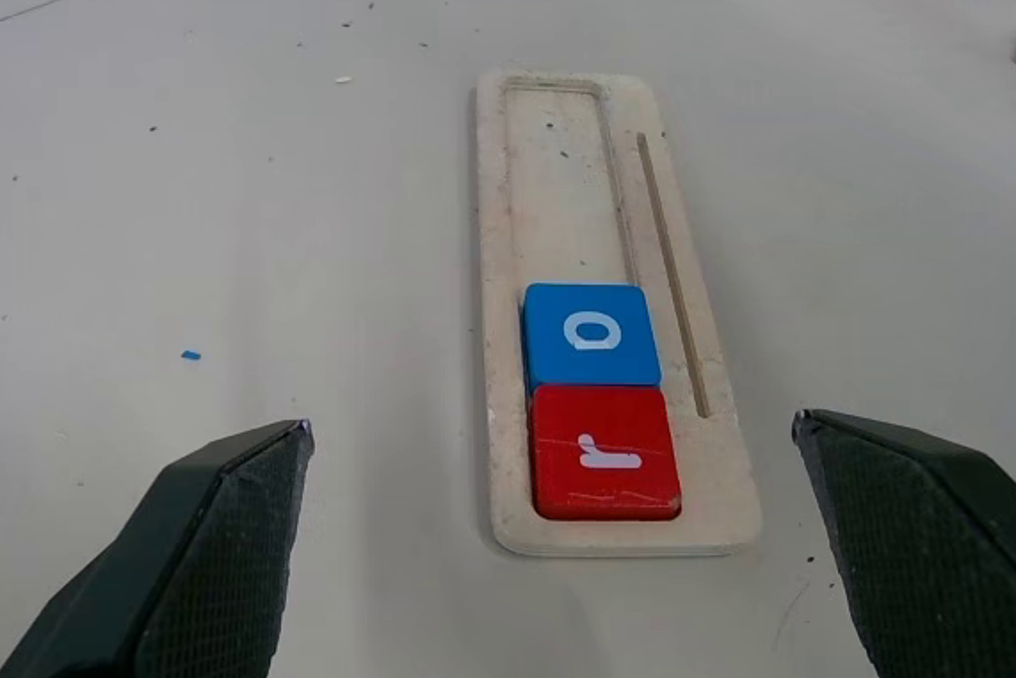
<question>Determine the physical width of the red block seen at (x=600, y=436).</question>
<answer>Looks like 1.3 in.</answer>
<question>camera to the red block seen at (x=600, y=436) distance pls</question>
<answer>6.5 in from the camera.</answer>
